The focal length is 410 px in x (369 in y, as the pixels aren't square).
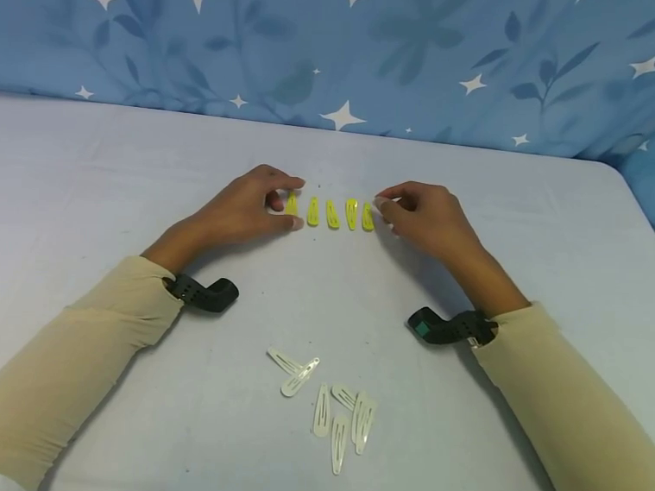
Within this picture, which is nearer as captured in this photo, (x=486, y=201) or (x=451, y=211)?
(x=451, y=211)

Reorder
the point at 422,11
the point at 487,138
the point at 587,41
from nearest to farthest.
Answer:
the point at 422,11 < the point at 587,41 < the point at 487,138

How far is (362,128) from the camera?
570 mm

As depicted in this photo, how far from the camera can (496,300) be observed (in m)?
0.379

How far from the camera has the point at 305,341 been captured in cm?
39.5

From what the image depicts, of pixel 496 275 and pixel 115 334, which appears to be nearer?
pixel 115 334

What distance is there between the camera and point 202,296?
0.366m

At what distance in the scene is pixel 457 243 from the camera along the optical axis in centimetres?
40.0

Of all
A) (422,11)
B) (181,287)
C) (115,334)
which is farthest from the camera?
(422,11)

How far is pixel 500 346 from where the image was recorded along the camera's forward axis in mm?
362

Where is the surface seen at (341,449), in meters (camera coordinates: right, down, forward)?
(0.010, 0.186, 0.351)

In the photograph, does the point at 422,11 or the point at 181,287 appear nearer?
the point at 181,287

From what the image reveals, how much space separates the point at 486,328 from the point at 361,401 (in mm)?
133

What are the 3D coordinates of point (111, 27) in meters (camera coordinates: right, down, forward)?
(-0.247, -0.278, 0.423)

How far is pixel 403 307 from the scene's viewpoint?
43.5 centimetres

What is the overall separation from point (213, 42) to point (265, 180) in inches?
7.53

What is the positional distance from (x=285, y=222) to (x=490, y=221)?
265 millimetres

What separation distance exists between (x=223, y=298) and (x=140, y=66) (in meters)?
0.347

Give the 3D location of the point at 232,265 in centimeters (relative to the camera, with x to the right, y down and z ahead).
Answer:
(-10.1, 2.3, 42.2)

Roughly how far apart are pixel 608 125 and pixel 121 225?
2.026 feet

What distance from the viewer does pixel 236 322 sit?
15.36 inches

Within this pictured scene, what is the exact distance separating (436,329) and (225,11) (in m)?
0.416

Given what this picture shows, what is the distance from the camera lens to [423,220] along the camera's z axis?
1.371 feet
